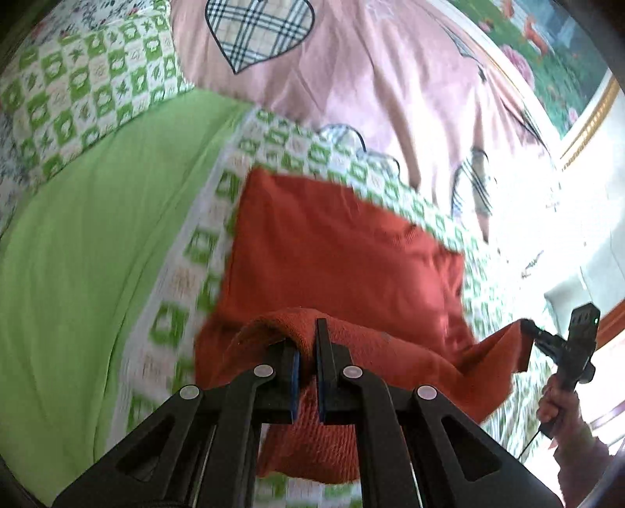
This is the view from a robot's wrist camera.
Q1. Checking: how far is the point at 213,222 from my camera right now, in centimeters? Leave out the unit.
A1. 29.7

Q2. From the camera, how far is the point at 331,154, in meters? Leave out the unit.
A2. 0.443

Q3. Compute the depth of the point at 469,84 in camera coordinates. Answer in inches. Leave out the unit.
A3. 12.3

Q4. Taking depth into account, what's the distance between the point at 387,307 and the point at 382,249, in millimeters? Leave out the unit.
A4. 103

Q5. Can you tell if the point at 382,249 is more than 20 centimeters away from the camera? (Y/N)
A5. Y

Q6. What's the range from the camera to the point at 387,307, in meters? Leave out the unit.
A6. 0.319

